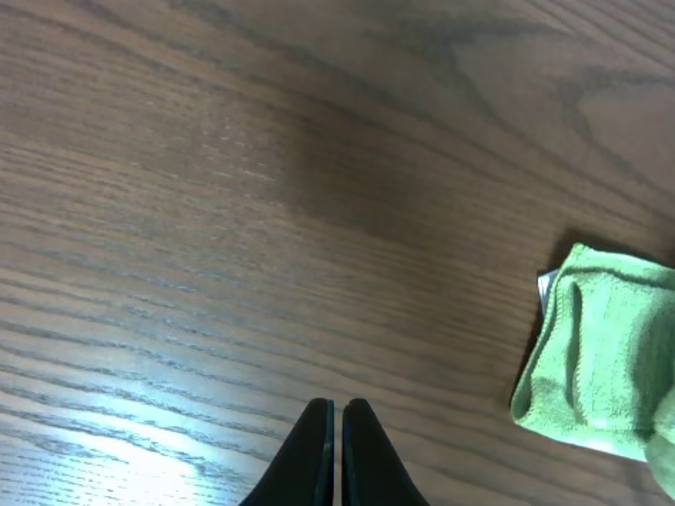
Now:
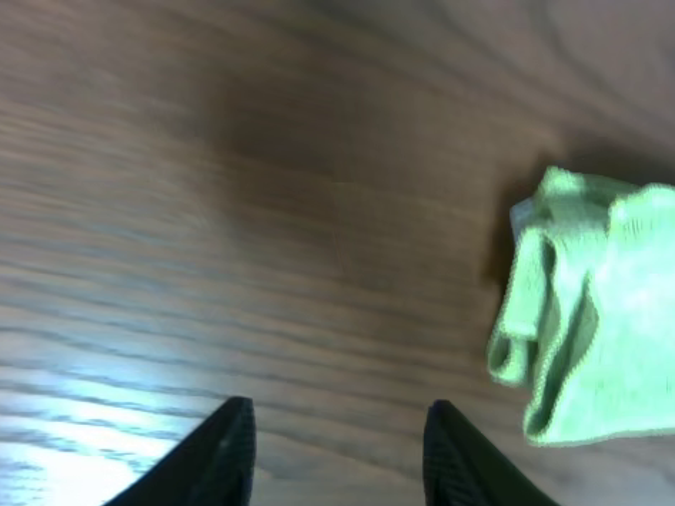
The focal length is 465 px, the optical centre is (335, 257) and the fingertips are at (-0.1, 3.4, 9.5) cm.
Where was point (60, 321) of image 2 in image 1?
[157, 342]
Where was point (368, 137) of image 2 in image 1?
[418, 208]
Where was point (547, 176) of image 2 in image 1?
[572, 252]
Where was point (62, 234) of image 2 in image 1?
[166, 273]
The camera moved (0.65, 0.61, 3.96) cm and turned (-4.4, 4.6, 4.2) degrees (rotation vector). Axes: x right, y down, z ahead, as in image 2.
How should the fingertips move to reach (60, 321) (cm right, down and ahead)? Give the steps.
Same point in image 1: (157, 342)
Lens distortion: small
With the camera's turn undone = (157, 342) rotated by (4.4, -4.6, -4.2) degrees = (121, 322)
Parallax in x = 121 - 60 = 61 px
Pixels from centre = 121 - 335 = -214 px
Depth = (focal length * move right - pixels from centre * move ahead) / parallax = (465 * 0.65 - (-214) * 3.96) / 61 = (302.25 - (-847.44)) / 61 = 1149.69 / 61 = 18.8 cm
Right of the camera = (x - centre x) * depth / focal length = (60 - 335) * 18.8 / 465 = -11.1 cm
Down from the camera = (y - centre y) * depth / focal length = (321 - 257) * 18.8 / 465 = 2.6 cm
Offset = (right, down, depth) - fingertips = (-11.1, 2.6, 18.8) - (-0.1, 3.4, 9.5) = (-11.0, -0.8, 9.3) cm
Would the fingertips close on that exact spot? no
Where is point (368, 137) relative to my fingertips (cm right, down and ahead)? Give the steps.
Same point in image 1: (418, 208)
Lens distortion: small
With the camera's turn undone = (418, 208) rotated by (4.4, -4.6, -4.2) degrees = (376, 168)
Parallax in y = 168 - 137 = 31 px
Pixels from centre = 168 - 257 = -89 px
Depth = (focal length * move down - pixels from centre * move ahead) / parallax = (465 * 0.61 - (-89) * 3.96) / 31 = (283.65 - (-352.44)) / 31 = 636.09 / 31 = 20.5 cm
Right of the camera = (x - centre x) * depth / focal length = (368 - 335) * 20.5 / 465 = 1.5 cm
Down from the camera = (y - centre y) * depth / focal length = (137 - 257) * 20.5 / 465 = -5.3 cm
Offset = (right, down, depth) - fingertips = (1.5, -5.3, 20.5) - (-0.1, 3.4, 9.5) = (1.6, -8.7, 11.0) cm
Would the fingertips close on that exact spot? no
